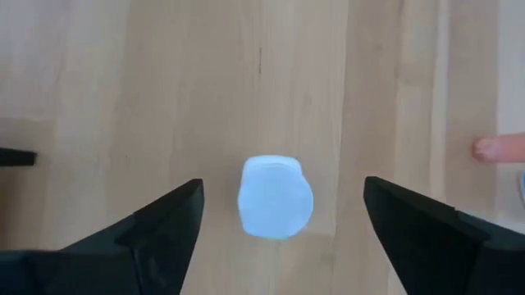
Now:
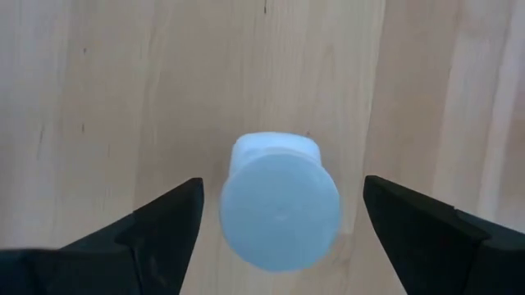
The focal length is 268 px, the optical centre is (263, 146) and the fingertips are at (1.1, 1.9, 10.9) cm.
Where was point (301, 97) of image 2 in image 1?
[288, 130]
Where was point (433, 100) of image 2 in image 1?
[386, 129]
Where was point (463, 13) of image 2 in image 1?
[401, 67]
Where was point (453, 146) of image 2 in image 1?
[405, 162]
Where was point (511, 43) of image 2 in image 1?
[436, 88]
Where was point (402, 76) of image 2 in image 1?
[362, 113]
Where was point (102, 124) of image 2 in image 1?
[140, 153]
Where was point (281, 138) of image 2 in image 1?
[273, 158]
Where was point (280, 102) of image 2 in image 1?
[273, 134]
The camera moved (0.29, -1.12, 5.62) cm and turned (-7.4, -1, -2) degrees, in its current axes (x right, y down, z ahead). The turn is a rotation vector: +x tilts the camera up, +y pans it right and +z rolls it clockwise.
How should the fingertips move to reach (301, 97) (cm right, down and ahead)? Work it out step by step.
In image 1: (288, 130)
Lens distortion: small
Without the rotation = (288, 130) rotated by (7.4, 1, 2) degrees = (294, 96)
Parallax in x = 294 - 301 = -7 px, too small to triangulate
Estimated depth ≈ 16.6 cm
Right of the camera = (x - centre x) · depth / focal length = (301 - 263) · 16.6 / 268 = 2.4 cm
Down from the camera = (y - centre y) · depth / focal length = (97 - 146) · 16.6 / 268 = -3.0 cm
From the fingertips = (right, down, depth) - fingertips = (2.4, -3.0, 16.6) - (1.1, 1.9, 10.9) = (1.3, -4.9, 5.7) cm
Is that point where the fingertips would close? no
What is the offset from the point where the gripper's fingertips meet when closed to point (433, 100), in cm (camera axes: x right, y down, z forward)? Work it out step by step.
In image 1: (386, 129)
Lens distortion: small
Without the rotation = (386, 129) rotated by (7.4, 1, 2) degrees = (395, 98)
Parallax in x = 395 - 433 = -38 px
Pixels from centre = 395 - 263 = 132 px
Depth = (focal length · move right - pixels from centre · move ahead) / parallax = (268 · 0.29 - 132 · 5.62) / (-38) = (77.72 - 741.84) / (-38) = -664.12 / (-38) = 17.5 cm
Right of the camera = (x - centre x) · depth / focal length = (433 - 263) · 17.5 / 268 = 11.1 cm
Down from the camera = (y - centre y) · depth / focal length = (100 - 146) · 17.5 / 268 = -3.0 cm
From the fingertips = (right, down, depth) - fingertips = (11.1, -3.0, 17.5) - (1.1, 1.9, 10.9) = (10.0, -4.9, 6.6) cm
Is that point where the fingertips would close? no
